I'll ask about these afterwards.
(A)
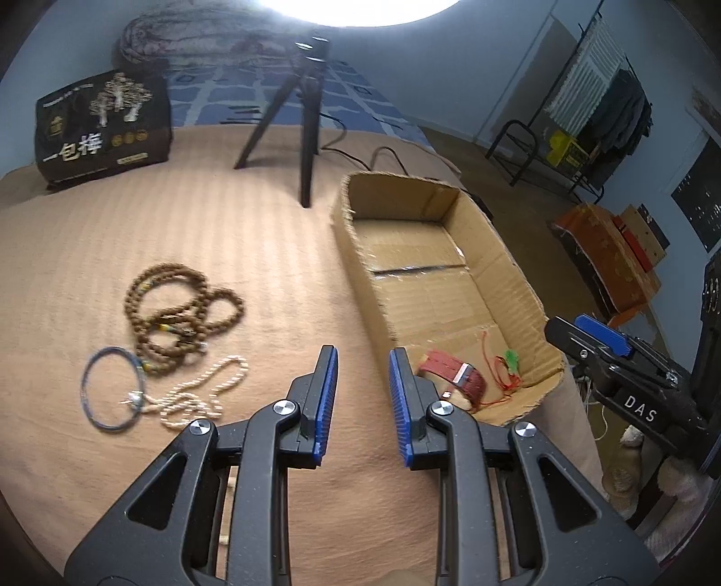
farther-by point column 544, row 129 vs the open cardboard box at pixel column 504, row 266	1.354m
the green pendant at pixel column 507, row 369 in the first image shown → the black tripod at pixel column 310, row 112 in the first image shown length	0.349m
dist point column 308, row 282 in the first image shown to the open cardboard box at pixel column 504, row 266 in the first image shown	0.211m
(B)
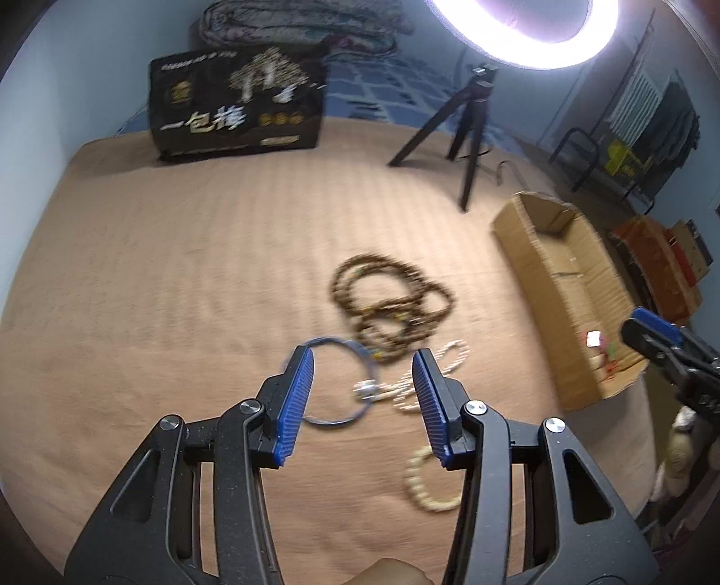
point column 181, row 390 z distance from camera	0.165m
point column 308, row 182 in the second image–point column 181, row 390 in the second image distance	0.258m
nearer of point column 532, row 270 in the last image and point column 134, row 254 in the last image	point column 134, row 254 in the last image
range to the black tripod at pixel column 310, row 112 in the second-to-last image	0.263m
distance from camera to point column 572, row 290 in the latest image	0.306m
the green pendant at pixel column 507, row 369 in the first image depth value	0.252m
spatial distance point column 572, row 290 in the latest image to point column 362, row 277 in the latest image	0.301m
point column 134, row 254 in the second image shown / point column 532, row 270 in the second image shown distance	0.416m
